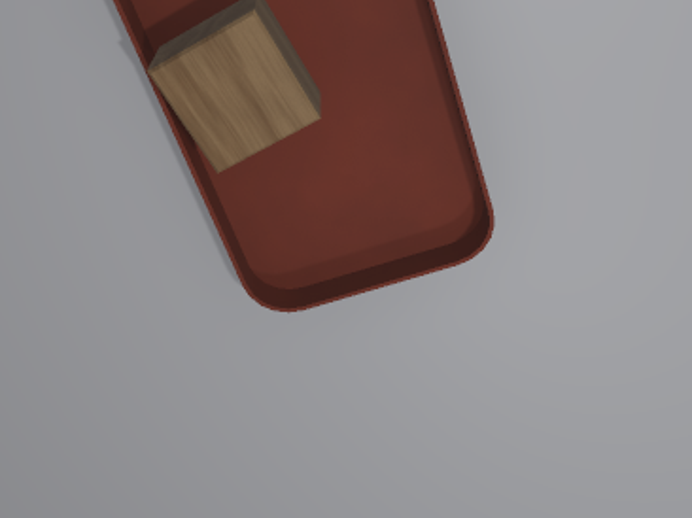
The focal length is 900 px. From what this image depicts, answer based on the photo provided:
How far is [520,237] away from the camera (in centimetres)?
43.1

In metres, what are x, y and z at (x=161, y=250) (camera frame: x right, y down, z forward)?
(-0.088, -0.004, 0.429)

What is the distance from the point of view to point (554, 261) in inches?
17.28

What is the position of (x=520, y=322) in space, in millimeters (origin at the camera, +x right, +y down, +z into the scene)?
(88, 32, 456)

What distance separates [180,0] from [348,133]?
92 mm

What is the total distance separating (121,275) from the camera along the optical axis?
1.427ft

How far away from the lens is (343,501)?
0.52 metres

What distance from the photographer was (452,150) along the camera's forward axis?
1.324 ft

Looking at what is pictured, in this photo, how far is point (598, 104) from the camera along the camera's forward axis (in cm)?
39.8

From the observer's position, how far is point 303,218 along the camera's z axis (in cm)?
41.9

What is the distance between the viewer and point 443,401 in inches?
18.93
